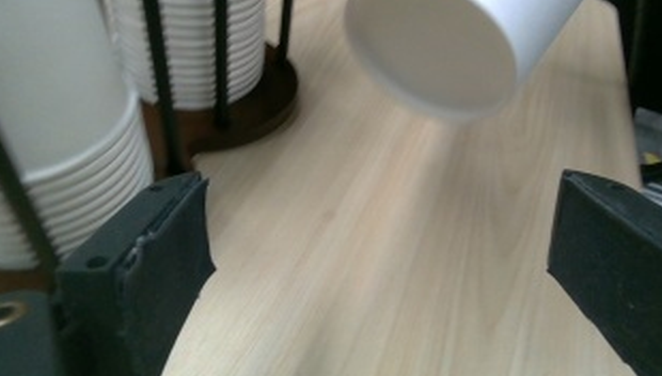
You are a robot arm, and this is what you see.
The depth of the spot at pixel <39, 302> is 64 mm.
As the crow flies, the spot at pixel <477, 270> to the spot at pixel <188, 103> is 159 mm.
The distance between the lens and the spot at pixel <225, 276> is 186 mm.
